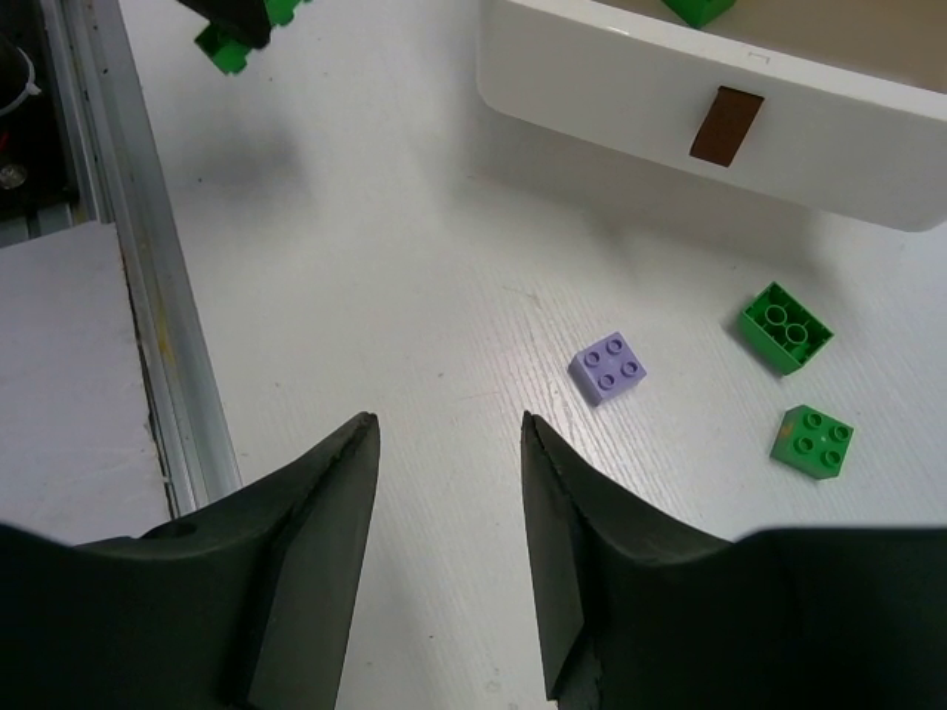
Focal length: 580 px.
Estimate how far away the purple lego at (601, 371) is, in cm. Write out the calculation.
True size ≈ 3.7 cm
Opposite edges: (579, 386), (632, 353)
Size in the image = √((632 − 579)² + (386 − 353)²) = 62 px
Depth = focal length × true size ÷ size in the image = 580 × 3.7 ÷ 62 = 34.6 cm
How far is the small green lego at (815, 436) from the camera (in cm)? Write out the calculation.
True size ≈ 3.4 cm
Opposite edges: (800, 470), (825, 416)
Size in the image = √((825 − 800)² + (470 − 416)²) = 60 px
Depth = focal length × true size ÷ size in the image = 580 × 3.4 ÷ 60 = 32.9 cm
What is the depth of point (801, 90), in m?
0.249
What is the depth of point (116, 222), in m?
0.398
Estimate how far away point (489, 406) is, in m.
0.357
